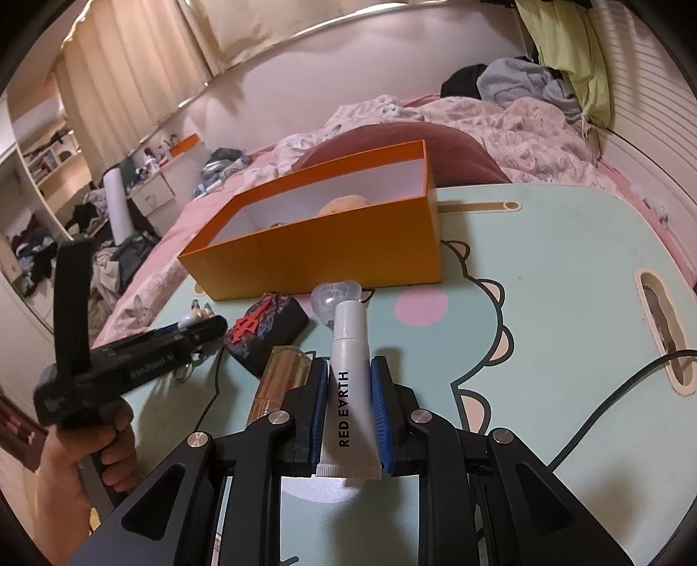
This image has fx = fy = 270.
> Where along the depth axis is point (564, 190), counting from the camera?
0.197m
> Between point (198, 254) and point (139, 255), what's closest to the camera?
point (198, 254)
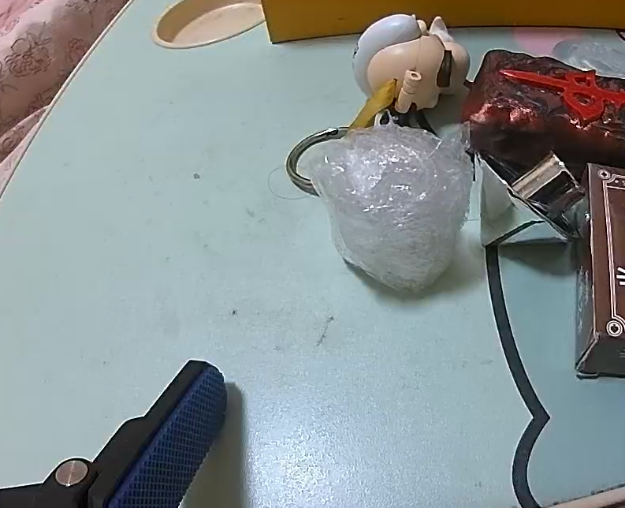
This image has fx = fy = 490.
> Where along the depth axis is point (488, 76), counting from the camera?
0.128m
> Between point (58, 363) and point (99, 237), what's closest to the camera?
point (58, 363)
